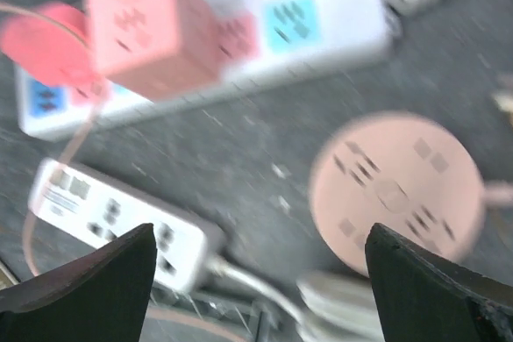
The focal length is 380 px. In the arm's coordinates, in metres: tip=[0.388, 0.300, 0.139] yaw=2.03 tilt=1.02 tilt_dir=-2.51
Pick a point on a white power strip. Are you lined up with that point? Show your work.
White power strip: pixel (95, 208)
Going straight down, the gripper lands at: (310, 229)
Offset right in the image ≈ -0.161 m
Offset up in the image ≈ 0.016 m
Image right, in the arm's axes = (cos(yaw), sin(yaw)) = (cos(2.03), sin(2.03)) = (-0.443, 0.896)
Image up, in the arm's axes = (-sin(yaw), cos(yaw)) = (-0.896, -0.443)
Move = offset right * image right + offset up * image up = -0.161 * (-0.443, 0.896) + 0.016 * (-0.896, -0.443) = (0.057, -0.151) m
Target = tip + move = (0.388, 0.300) + (0.057, -0.151) = (0.445, 0.149) m
Distance to move = sqrt(0.057^2 + (-0.151)^2) = 0.161 m
Lined up (within 0.02 m)? 0.161 >= 0.02, so no
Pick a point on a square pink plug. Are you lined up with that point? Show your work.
Square pink plug: pixel (151, 17)
Going straight down, the gripper lands at: (310, 229)
Offset right in the image ≈ -0.077 m
Offset up in the image ≈ 0.120 m
Image right, in the arm's axes = (cos(yaw), sin(yaw)) = (cos(2.03), sin(2.03)) = (-0.443, 0.896)
Image up, in the arm's axes = (-sin(yaw), cos(yaw)) = (-0.896, -0.443)
Move = offset right * image right + offset up * image up = -0.077 * (-0.443, 0.896) + 0.120 * (-0.896, -0.443) = (-0.073, -0.122) m
Target = tip + move = (0.388, 0.300) + (-0.073, -0.122) = (0.315, 0.178) m
Distance to move = sqrt((-0.073)^2 + (-0.122)^2) = 0.142 m
Lined up (within 0.02 m)? 0.142 >= 0.02, so no
